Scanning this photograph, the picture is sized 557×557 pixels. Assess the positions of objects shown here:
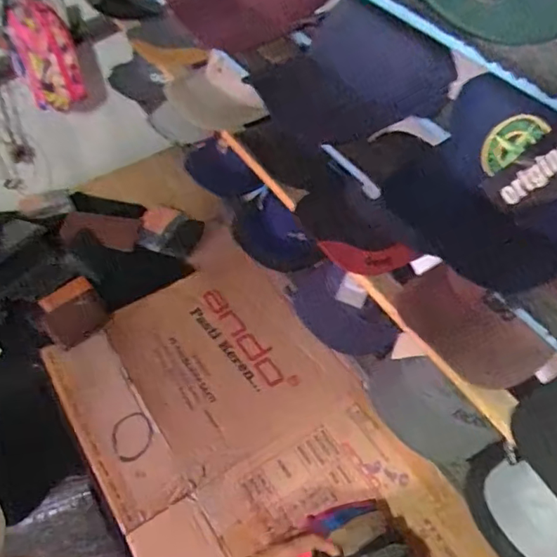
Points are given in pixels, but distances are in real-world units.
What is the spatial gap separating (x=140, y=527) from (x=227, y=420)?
232 millimetres

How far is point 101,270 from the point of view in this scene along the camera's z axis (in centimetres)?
125.4

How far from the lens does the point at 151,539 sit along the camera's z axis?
864 millimetres

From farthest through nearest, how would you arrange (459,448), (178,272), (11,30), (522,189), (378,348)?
(178,272)
(11,30)
(378,348)
(459,448)
(522,189)

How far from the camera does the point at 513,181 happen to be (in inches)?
16.28

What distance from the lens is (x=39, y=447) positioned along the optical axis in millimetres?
1466

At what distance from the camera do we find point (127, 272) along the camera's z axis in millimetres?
1277

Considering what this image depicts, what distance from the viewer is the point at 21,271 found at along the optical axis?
1144 mm

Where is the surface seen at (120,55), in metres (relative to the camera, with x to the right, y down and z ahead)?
(-0.428, -0.604, 1.437)

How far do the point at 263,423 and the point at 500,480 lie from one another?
442mm

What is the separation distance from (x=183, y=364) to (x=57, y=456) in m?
0.676

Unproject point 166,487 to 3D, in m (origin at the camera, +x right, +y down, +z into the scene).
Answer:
(-0.194, 0.363, 0.913)

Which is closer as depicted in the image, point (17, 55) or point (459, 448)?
point (459, 448)

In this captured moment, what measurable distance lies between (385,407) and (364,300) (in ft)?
0.533

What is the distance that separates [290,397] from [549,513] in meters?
0.494

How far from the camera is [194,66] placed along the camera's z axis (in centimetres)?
96.8

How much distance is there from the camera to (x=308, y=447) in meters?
0.958

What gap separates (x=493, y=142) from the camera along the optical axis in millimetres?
435

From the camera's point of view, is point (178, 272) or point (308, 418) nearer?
point (308, 418)

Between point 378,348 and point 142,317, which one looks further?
point 142,317

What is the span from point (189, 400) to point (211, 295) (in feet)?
0.843

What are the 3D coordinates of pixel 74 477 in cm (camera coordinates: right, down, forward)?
(-58.0, 56.6, 149.3)

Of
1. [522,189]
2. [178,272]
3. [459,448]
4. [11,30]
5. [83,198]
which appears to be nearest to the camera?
[522,189]
